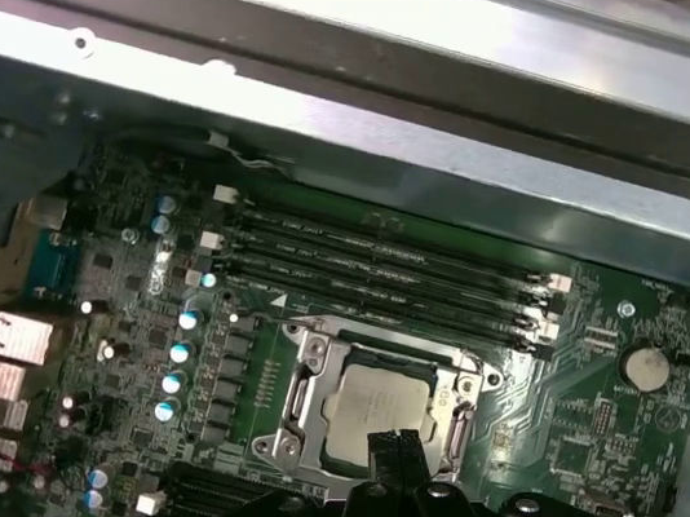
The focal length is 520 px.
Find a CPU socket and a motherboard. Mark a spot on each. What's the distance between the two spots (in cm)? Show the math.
CPU socket: at (365, 379), depth ≈ 22.4 cm
Motherboard: at (221, 319), depth ≈ 23.1 cm
Gap in the image plane ≈ 6.9 cm
Depth gap = 23.1 - 22.4 = 0.7 cm
Straight-line distance = √(gap in the image plane² + depth gap²) = √(6.9² + 0.7²) = 6.9 cm
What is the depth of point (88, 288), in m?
0.230
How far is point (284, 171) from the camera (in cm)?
22.4
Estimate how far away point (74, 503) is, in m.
0.229
